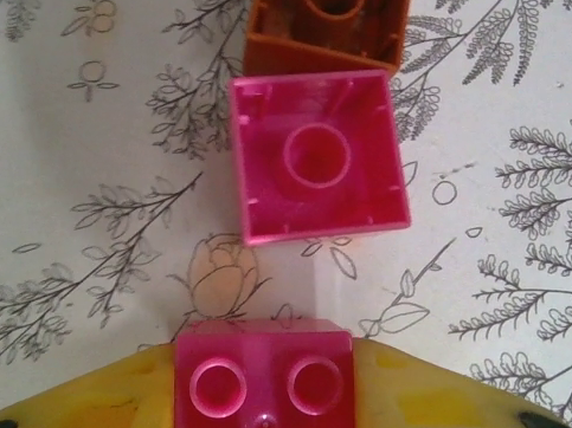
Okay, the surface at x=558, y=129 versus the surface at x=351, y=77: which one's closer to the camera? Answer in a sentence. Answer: The surface at x=351, y=77 is closer to the camera.
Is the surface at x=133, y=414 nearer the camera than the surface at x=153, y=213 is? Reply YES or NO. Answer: YES.
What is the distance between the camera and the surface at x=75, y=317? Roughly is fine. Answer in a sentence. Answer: The camera is 10cm from the surface at x=75, y=317.
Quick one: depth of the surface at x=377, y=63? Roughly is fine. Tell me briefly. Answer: Close to 9cm.
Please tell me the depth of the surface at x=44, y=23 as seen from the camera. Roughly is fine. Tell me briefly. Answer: 11cm from the camera.
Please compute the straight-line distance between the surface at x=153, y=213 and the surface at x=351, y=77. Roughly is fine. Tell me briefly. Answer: Just about 5cm.
